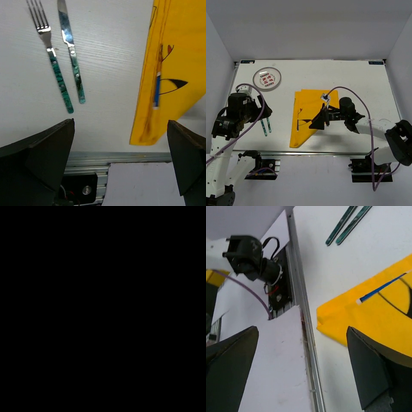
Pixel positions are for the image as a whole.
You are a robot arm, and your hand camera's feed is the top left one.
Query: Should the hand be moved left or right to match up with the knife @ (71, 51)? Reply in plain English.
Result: Aligning the TCP with the knife @ (71, 51) requires a shift to the left.
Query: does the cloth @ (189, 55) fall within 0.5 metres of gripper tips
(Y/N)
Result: Y
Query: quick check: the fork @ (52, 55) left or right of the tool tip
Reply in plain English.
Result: With the gripper as reference, the fork @ (52, 55) sits to the left.
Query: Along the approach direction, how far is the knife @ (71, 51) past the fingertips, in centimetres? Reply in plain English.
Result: Along the gripper's pointing direction, the knife @ (71, 51) lies ahead of the fingertips by 21.0 centimetres.
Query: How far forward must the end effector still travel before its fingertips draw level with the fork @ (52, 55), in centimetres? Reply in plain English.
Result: Ignoring sideways offset, the fork @ (52, 55) is ahead of the fingertips along the tool axis by 19.3 centimetres.
